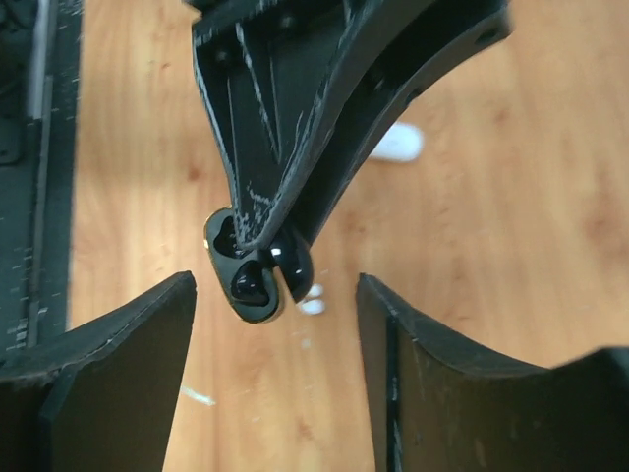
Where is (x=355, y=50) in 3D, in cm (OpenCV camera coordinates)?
(1.2, -5.6, 12.7)

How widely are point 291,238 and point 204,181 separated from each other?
0.281 meters

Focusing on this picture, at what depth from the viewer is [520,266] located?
0.448m

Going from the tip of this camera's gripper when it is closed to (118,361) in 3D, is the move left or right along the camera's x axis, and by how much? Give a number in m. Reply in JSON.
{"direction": "left", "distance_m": 0.025}

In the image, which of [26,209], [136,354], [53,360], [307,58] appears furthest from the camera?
[26,209]

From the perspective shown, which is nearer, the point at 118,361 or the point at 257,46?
the point at 118,361

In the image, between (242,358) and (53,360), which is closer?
(53,360)

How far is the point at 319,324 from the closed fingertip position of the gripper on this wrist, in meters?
0.260

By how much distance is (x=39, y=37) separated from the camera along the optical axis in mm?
433

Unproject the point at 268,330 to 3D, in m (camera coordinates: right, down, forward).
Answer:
(-0.043, 0.088, 0.390)

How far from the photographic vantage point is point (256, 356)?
38.3 centimetres

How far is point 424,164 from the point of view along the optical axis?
1.516 feet

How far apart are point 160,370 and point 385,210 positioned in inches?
13.96

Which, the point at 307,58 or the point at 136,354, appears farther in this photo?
the point at 307,58

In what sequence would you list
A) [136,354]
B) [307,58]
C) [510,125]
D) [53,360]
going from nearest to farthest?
[53,360] → [136,354] → [307,58] → [510,125]

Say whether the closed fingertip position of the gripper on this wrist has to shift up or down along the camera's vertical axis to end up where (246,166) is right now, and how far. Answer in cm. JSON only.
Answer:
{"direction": "up", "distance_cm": 4.3}

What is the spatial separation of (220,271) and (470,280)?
0.329 m

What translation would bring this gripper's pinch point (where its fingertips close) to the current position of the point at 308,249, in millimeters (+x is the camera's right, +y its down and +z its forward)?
(12, -12, 19)

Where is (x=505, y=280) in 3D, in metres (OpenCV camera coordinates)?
(0.194, 0.046, 0.441)

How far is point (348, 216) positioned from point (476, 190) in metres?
0.146

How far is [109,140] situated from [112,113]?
3.0 centimetres

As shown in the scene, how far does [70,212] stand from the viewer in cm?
39.1

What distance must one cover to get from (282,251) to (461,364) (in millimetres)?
99

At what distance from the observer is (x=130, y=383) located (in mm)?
90

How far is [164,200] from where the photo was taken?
40.7 centimetres

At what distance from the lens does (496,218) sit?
45.8 cm

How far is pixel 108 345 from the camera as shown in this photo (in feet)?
0.273
